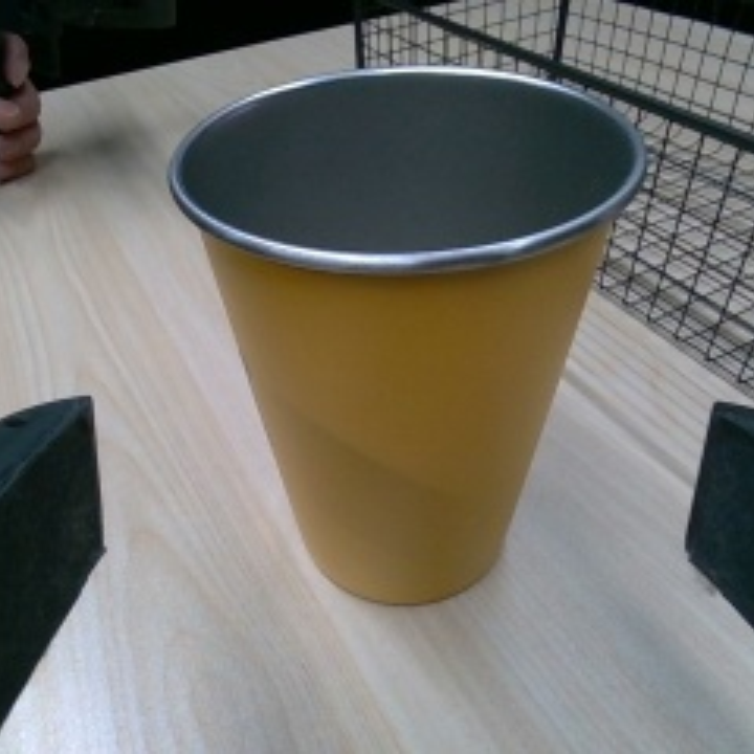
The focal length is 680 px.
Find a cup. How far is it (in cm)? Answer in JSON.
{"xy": [409, 344], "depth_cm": 10.8}
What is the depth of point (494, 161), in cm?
15.9
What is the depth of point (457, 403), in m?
0.120
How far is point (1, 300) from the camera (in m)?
0.303
